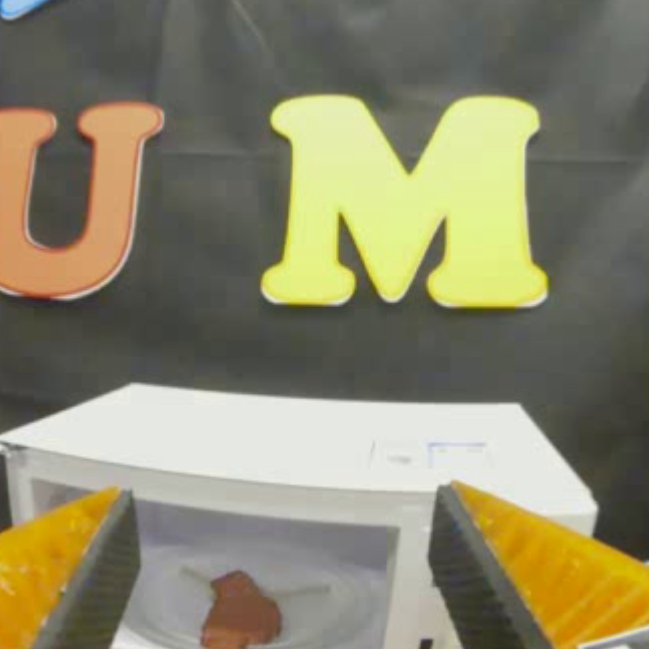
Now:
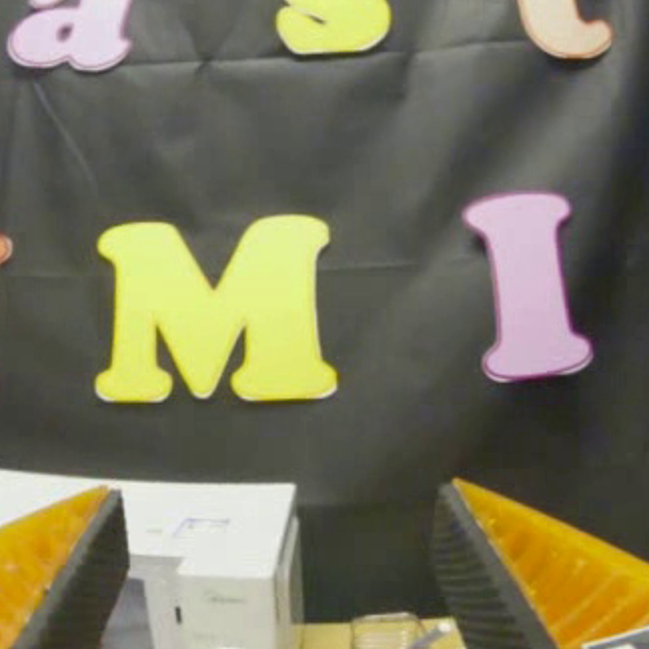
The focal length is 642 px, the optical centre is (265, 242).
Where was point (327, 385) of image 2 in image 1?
[536, 292]
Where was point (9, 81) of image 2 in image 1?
out of view
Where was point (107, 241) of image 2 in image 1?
[282, 114]
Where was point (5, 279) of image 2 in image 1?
[153, 156]
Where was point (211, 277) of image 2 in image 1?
[406, 160]
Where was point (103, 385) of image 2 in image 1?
[271, 283]
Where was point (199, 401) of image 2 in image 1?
[386, 306]
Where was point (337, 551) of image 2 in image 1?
hidden
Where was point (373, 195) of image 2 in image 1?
[583, 85]
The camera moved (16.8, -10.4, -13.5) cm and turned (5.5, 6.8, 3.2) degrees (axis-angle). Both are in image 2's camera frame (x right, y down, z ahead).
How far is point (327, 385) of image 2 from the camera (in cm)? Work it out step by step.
In image 1: (536, 292)
Lens distortion: too large to triangulate
Depth by eye: about 93.2 cm
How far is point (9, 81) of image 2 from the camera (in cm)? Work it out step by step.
In image 1: out of view, so can't triangulate
Depth by eye: about 107.9 cm
